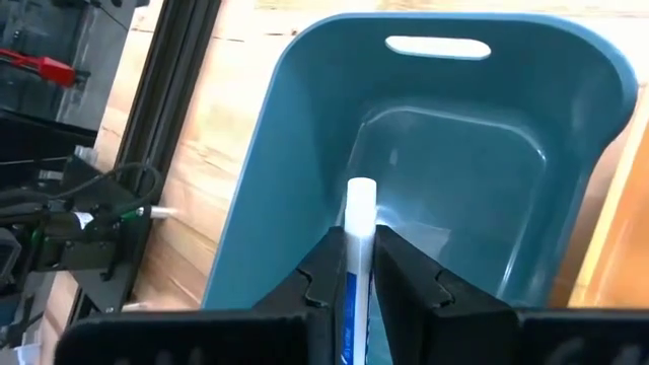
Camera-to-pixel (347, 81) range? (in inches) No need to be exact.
7 inches

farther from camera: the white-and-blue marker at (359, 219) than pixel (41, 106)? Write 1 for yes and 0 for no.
0

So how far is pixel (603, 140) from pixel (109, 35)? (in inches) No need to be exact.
117 inches

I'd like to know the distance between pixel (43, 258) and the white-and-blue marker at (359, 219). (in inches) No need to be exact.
13 inches

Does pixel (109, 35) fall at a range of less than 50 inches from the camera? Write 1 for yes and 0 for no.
0

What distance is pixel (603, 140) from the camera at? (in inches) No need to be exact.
4 inches

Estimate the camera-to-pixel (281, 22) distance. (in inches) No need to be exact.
11 inches

